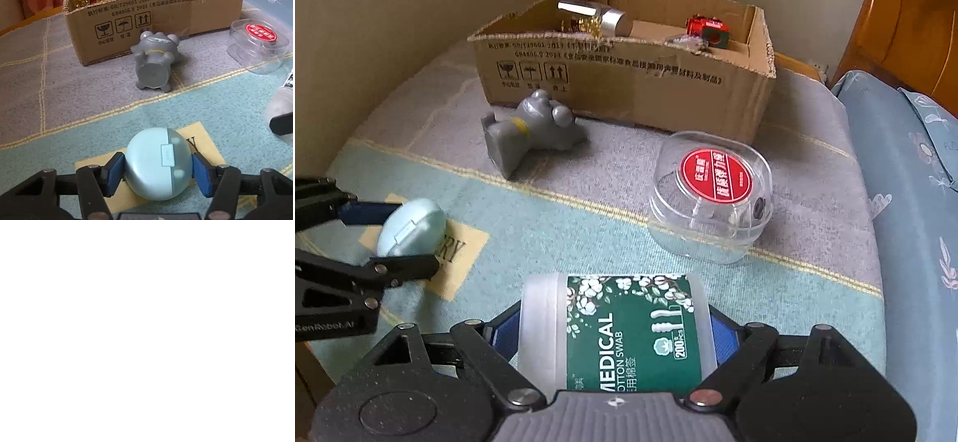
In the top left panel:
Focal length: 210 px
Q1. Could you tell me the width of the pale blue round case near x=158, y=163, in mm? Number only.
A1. 47

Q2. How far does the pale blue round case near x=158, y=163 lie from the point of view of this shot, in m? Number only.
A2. 0.135

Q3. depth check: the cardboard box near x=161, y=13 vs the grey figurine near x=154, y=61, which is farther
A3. cardboard box

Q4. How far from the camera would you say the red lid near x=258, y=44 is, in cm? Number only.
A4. 21.4

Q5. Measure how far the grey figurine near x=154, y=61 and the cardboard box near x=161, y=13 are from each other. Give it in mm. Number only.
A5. 84

